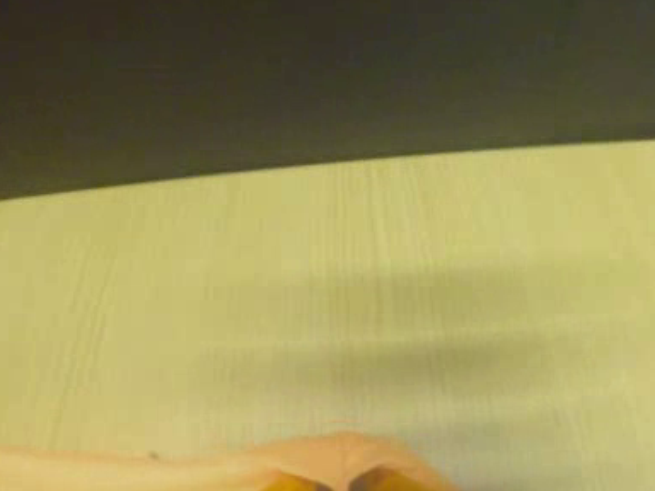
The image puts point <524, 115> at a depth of 0.267 m.
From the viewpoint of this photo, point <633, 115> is 0.271 m away.
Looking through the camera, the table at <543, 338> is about 0.228 m away.
